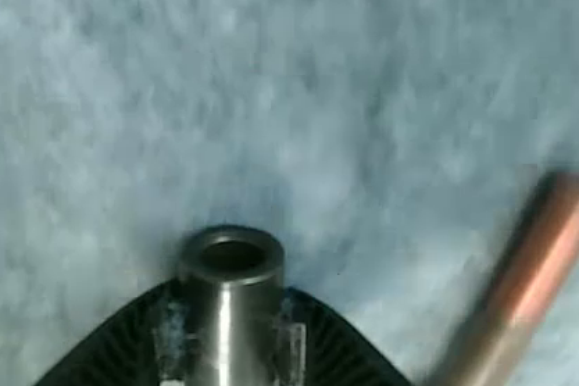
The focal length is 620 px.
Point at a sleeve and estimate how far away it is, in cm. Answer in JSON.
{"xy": [232, 339], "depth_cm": 11.2}
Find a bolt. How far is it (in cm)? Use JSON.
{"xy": [515, 300], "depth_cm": 12.8}
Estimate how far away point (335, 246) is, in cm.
13.2
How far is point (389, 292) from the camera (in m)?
0.14
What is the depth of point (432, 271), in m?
0.13
